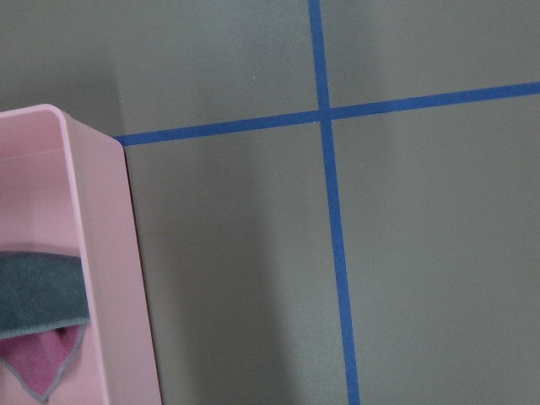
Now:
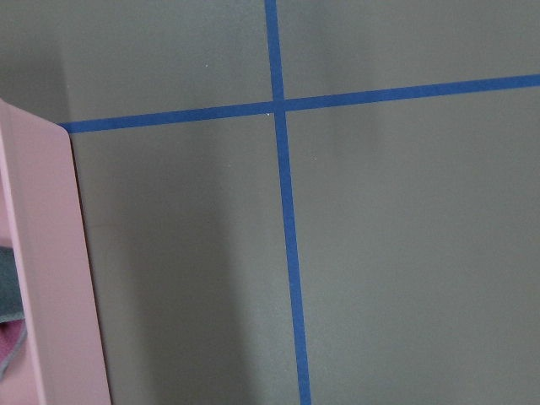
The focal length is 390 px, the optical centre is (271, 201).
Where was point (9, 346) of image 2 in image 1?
[67, 350]
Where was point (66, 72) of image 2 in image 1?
[120, 87]
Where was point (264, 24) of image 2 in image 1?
[309, 35]
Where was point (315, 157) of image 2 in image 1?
[361, 164]
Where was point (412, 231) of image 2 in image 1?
[461, 237]
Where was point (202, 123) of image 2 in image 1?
[250, 133]
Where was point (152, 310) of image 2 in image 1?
[202, 316]
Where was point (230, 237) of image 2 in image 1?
[278, 244]
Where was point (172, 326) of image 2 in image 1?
[222, 333]
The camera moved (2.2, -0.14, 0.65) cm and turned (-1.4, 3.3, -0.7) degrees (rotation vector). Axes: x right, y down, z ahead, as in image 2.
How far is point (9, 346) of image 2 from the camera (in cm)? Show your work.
Match in image 1: (67, 350)
Lens distortion: small
Without the rotation = (67, 350) rotated by (1.4, -3.3, 0.7) degrees = (38, 341)
Shift in x = 38 - 9 = 29 px
Pixels from centre = 38 - 271 = -233 px
Depth = (focal length × move right - pixels from centre × move ahead) / shift = (390 × 2.2 - (-233) × 0.65) / 29 = (858 - (-151.45)) / 29 = 1009.45 / 29 = 34.8 cm
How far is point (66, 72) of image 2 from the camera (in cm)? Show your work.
Match in image 1: (120, 87)
Lens distortion: small
Without the rotation = (120, 87) rotated by (1.4, -3.3, 0.7) degrees = (94, 72)
Shift in x = 94 - 66 = 28 px
Pixels from centre = 94 - 271 = -177 px
Depth = (focal length × move right - pixels from centre × move ahead) / shift = (390 × 2.2 - (-177) × 0.65) / 28 = (858 - (-115.05)) / 28 = 973.05 / 28 = 34.8 cm
